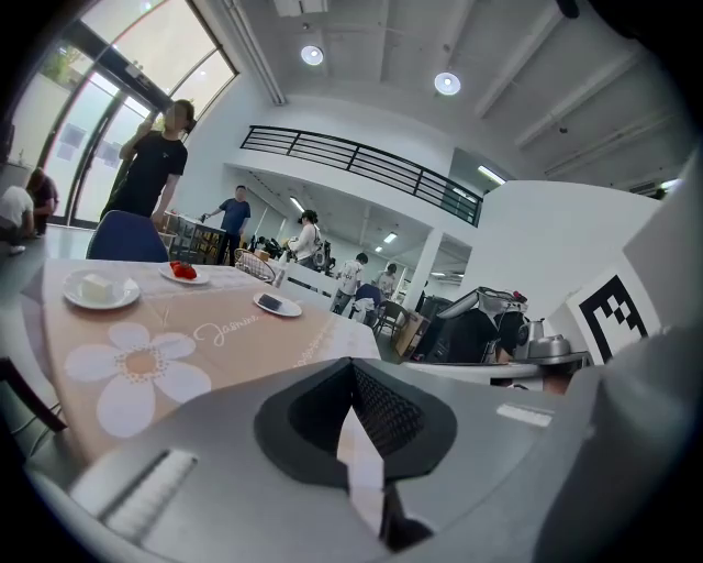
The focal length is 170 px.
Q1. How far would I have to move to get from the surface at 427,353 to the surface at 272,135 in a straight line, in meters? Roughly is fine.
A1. 5.6 m

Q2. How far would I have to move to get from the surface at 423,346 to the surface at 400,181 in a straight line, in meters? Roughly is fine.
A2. 3.1 m

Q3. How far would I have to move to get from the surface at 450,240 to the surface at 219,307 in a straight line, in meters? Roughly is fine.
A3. 3.9 m

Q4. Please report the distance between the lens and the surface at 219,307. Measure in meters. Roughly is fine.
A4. 0.3 m

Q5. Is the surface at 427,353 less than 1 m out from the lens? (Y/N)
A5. N

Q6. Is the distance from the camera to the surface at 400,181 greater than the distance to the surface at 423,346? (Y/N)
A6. Y

